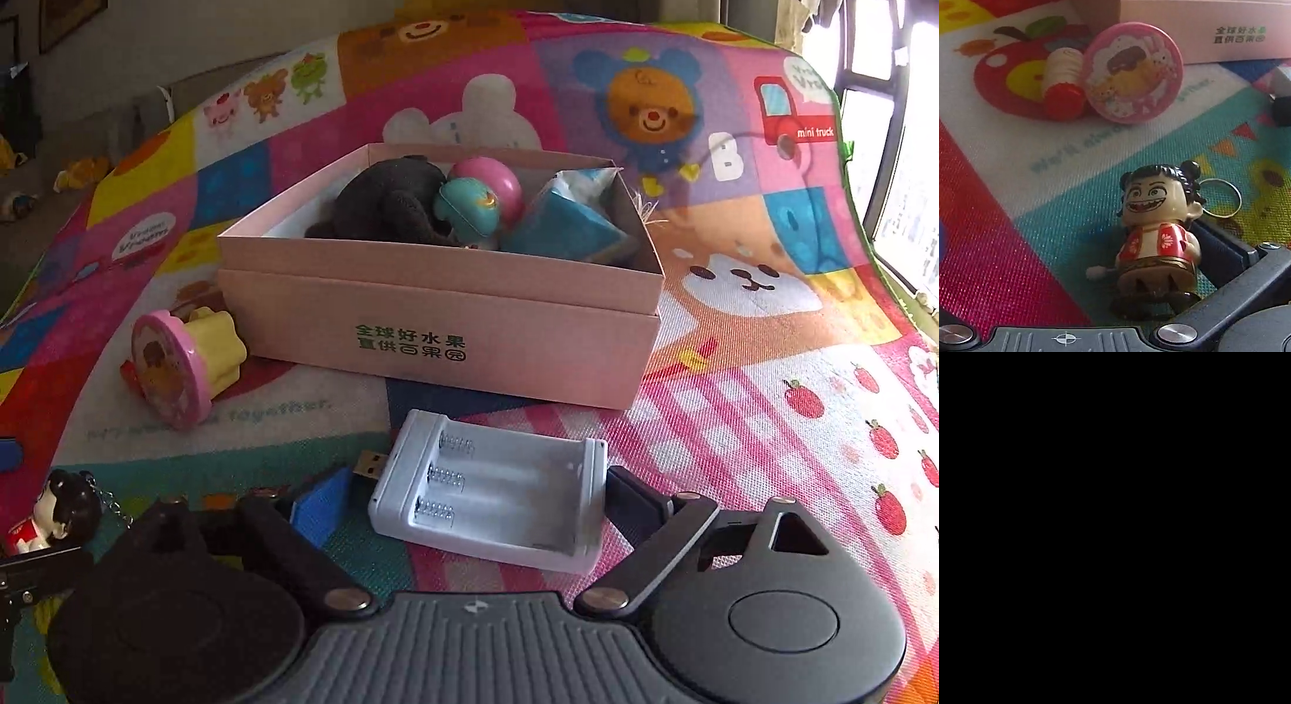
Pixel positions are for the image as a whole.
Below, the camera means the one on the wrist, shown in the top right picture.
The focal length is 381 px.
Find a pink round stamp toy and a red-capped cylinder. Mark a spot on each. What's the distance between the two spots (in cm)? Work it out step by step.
Pink round stamp toy: at (1132, 72), depth ~ 19.9 cm
Red-capped cylinder: at (1064, 86), depth ~ 20.2 cm
Offset across the image ~ 3.7 cm
Depth offset = 20.2 - 19.9 = 0.3 cm
Straight-line distance = sqrt(offset across the image**2 + depth offset**2) = sqrt(3.7**2 + 0.3**2) = 3.7 cm
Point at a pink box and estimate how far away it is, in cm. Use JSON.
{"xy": [1215, 19], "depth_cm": 24.2}
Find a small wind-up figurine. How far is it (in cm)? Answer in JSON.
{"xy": [1157, 243], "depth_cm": 11.5}
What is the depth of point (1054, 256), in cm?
14.9
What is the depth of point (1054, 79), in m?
0.206
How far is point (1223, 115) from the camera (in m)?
0.222
